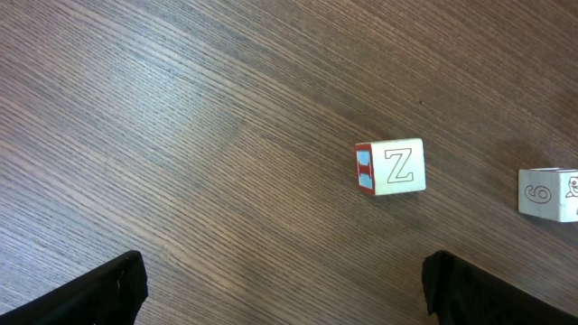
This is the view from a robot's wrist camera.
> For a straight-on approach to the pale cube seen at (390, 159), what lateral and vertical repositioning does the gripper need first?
Right 2.2 in; up 0.1 in
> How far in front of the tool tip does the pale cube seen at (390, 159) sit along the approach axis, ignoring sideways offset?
3.0 in
